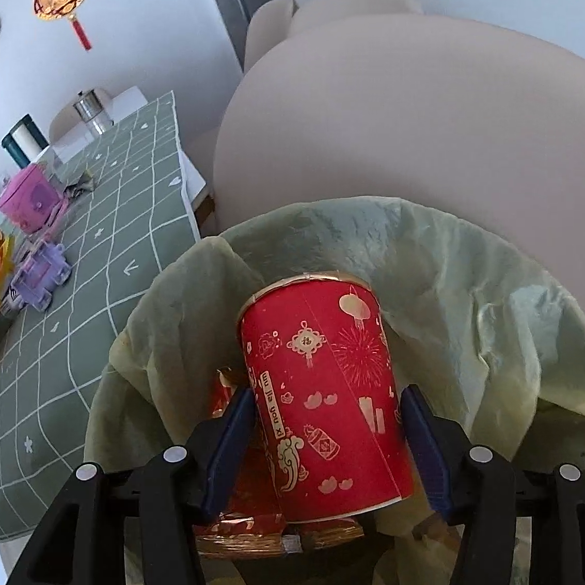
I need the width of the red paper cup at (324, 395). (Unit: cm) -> 4.8 cm
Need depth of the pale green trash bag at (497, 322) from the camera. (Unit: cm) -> 12.2 cm
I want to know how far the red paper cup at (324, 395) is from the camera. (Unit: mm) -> 97 mm
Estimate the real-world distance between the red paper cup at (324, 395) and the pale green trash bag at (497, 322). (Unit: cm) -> 8.0 cm
